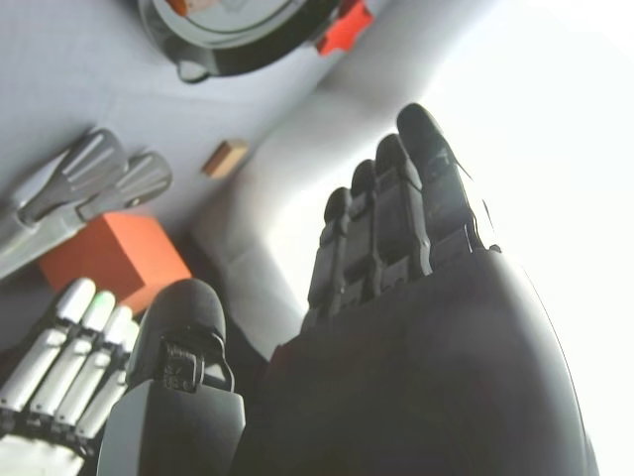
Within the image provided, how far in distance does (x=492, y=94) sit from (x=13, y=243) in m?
0.55

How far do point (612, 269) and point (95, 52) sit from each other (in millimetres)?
614

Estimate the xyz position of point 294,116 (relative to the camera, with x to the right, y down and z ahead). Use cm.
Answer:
(-6.9, -21.3, 50.8)

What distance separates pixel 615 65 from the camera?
1.225ft

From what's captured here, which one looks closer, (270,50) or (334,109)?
(270,50)

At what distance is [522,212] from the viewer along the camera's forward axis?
47.7cm

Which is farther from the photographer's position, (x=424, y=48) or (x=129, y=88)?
(x=424, y=48)

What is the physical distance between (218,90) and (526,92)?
0.38 m

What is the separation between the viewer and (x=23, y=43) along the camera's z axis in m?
0.17

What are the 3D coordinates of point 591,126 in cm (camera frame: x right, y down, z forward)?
(31.7, -15.9, 40.4)

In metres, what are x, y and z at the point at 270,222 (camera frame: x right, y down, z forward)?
(-0.127, -0.057, 0.606)

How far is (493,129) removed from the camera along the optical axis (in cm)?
44.8

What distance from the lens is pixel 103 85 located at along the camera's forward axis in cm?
23.8

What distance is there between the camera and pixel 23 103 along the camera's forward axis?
0.21 meters

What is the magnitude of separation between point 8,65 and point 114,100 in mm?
80

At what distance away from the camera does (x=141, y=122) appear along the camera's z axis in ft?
0.99

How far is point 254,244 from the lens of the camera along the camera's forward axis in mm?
640

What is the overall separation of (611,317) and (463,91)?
0.39 meters

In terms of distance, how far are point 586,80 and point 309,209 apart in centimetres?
41.7

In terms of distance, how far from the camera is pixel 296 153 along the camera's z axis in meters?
0.54
